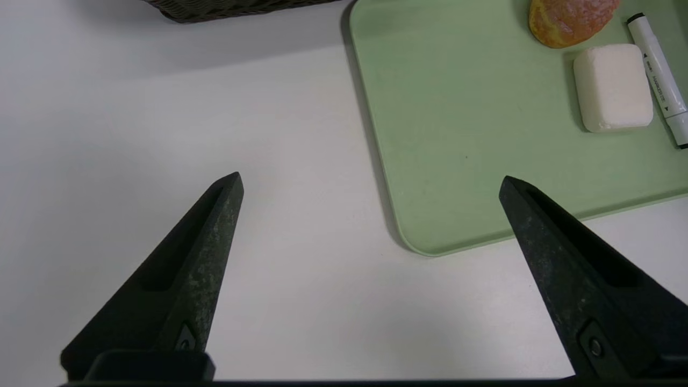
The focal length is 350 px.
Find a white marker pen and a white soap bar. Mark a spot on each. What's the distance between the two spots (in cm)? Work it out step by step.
White marker pen: at (663, 84), depth ≈ 36.0 cm
White soap bar: at (615, 97), depth ≈ 33.7 cm
Offset across the image ≈ 7.1 cm
Depth offset = 36.0 - 33.7 = 2.3 cm
Distance = √(offset across the image² + depth offset²) = √(7.1² + 2.3²) = 7.5 cm
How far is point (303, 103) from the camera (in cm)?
33.9
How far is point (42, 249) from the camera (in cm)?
30.1
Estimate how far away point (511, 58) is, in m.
0.362
